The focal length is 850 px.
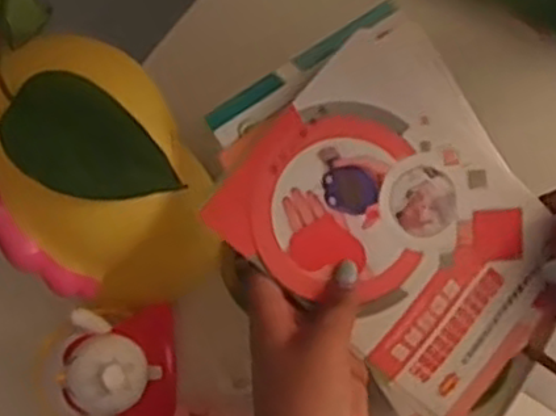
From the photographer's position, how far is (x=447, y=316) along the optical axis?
0.453 m

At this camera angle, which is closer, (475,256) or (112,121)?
(112,121)

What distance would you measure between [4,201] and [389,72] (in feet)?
0.656

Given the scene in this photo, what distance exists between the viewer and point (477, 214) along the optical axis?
45.3cm

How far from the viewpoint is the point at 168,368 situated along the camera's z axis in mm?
521

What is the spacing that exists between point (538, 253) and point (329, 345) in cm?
13.5

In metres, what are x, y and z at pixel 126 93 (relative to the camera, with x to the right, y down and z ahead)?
(-0.073, -0.055, 0.420)

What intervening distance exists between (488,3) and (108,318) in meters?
0.331

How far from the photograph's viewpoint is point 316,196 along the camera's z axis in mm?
438

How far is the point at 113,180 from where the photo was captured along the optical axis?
0.400m

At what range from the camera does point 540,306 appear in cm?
46.4

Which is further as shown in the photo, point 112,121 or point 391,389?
point 391,389

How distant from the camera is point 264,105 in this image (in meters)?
0.438

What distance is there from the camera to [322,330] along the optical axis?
41.0cm

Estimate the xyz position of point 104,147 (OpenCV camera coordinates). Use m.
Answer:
(-0.080, -0.028, 0.401)

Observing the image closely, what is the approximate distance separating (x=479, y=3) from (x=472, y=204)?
19.7 cm

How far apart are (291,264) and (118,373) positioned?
10.8 centimetres

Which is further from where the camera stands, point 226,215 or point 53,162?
point 226,215

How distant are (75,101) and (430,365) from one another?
22.6 centimetres

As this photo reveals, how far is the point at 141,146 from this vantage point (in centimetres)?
40.6

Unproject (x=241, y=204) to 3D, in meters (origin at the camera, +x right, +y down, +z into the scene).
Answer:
(-0.018, -0.002, 0.432)
